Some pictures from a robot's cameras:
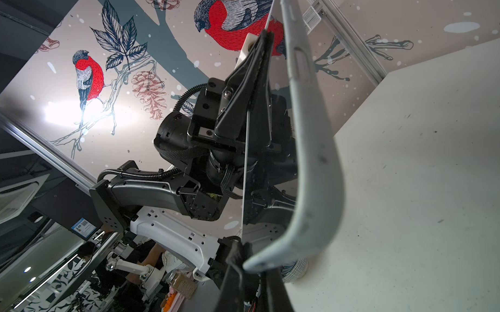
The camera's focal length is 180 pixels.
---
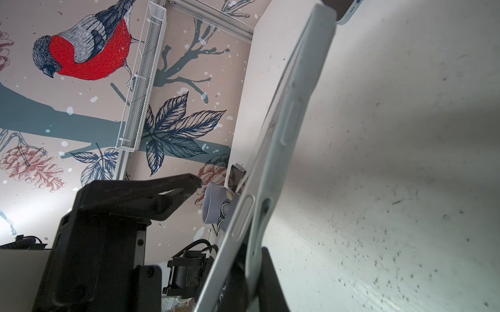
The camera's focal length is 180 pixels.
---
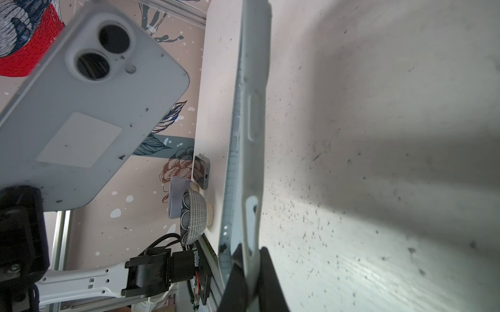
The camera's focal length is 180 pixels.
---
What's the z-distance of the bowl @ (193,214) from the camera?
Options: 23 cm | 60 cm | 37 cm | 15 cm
37 cm
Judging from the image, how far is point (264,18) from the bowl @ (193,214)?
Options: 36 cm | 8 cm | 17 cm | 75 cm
36 cm
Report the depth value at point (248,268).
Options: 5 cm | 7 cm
7 cm
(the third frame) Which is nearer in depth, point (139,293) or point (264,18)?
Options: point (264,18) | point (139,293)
point (264,18)
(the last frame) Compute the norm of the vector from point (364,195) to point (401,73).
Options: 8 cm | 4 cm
8 cm
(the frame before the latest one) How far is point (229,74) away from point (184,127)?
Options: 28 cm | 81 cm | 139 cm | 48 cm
28 cm
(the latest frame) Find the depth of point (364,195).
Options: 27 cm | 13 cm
13 cm
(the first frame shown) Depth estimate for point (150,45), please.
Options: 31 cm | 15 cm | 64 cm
64 cm
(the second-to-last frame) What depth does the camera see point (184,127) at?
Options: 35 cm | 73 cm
73 cm
